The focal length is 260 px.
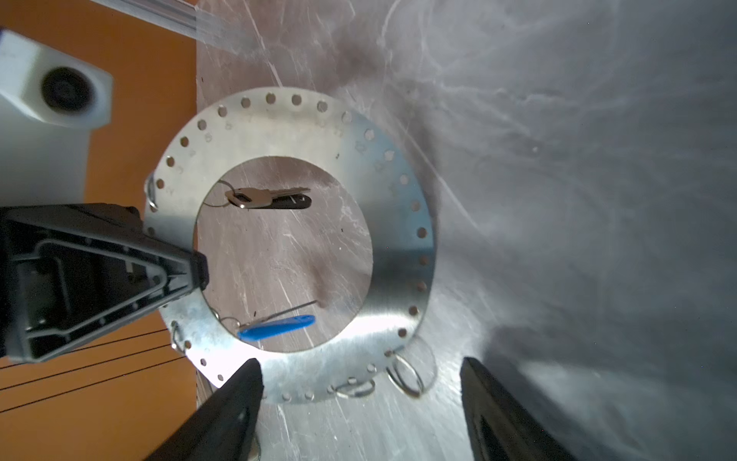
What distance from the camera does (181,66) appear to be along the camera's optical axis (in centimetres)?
55.0

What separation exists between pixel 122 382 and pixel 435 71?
0.78m

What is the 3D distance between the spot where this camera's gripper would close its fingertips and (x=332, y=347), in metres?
0.03

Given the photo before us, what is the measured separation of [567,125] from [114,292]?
0.21 meters

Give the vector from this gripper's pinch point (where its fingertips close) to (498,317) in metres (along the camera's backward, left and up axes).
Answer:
(0.000, -0.052, 0.018)

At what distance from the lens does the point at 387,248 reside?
0.12 m

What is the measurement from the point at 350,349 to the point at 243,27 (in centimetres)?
35.5

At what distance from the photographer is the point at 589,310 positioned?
75 mm

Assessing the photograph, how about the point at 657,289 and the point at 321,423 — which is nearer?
the point at 657,289

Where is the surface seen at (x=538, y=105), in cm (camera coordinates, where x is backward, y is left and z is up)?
(-8.4, -5.8, 3.6)

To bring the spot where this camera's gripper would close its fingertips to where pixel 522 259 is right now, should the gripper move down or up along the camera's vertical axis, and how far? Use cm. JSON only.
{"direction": "up", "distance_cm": 3.9}

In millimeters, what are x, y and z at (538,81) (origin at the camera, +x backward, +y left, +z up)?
(-84, -58, 43)

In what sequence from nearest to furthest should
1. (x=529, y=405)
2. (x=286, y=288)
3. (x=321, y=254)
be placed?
(x=529, y=405) < (x=321, y=254) < (x=286, y=288)

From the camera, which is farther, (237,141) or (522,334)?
(237,141)

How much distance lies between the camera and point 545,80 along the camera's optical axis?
0.270 ft

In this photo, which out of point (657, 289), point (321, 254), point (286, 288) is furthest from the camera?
point (286, 288)

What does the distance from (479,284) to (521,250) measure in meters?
0.02

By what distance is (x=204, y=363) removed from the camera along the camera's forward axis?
0.438 ft

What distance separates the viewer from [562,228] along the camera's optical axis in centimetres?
8.0

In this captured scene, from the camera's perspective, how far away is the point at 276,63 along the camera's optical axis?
23.8 cm

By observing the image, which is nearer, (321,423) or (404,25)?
(404,25)

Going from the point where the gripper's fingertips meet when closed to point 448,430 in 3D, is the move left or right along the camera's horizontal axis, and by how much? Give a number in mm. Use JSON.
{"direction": "right", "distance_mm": 39}

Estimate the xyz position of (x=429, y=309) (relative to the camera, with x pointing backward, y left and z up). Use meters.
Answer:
(-0.117, -0.032, -0.037)

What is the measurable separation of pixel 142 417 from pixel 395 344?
0.75m

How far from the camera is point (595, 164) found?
7.4 cm

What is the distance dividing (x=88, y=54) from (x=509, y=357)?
2.397 ft

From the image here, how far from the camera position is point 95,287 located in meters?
0.13
